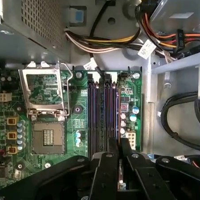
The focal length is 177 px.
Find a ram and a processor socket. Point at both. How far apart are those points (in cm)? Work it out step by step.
Ram: pixel (117, 124), depth ≈ 21.9 cm
Processor socket: pixel (46, 138), depth ≈ 22.5 cm
Difference across the image ≈ 9.3 cm
Depth difference = 22.5 - 21.9 = 0.6 cm
Straight-line distance = √(difference across the image² + depth difference²) = √(9.3² + 0.6²) = 9.3 cm
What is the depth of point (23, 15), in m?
0.099
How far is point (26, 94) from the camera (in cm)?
20.9
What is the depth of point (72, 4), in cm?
22.6
